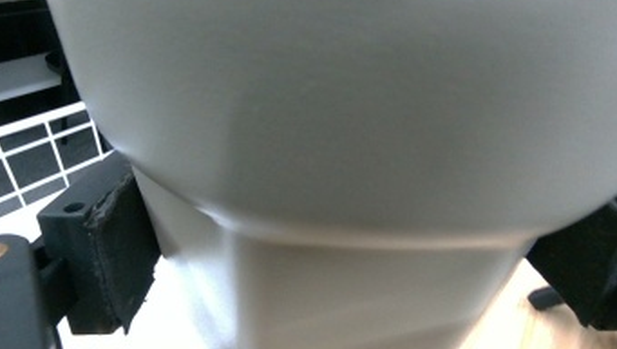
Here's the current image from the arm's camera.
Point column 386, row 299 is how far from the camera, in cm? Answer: Around 7.2 centimeters.
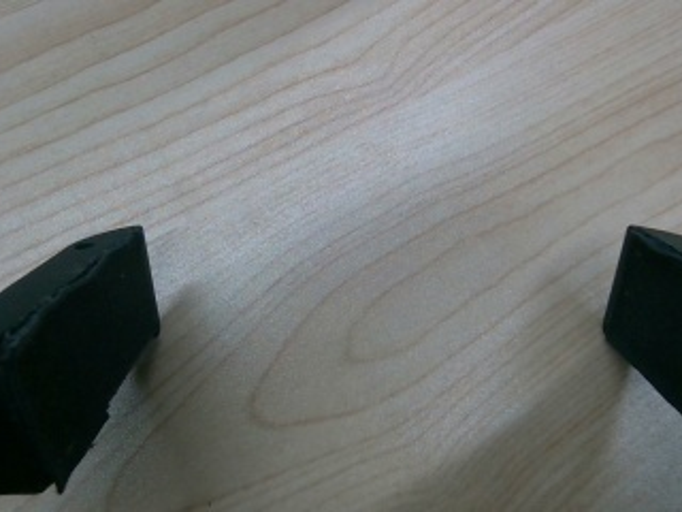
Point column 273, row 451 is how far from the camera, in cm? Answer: Around 9.2 centimeters.
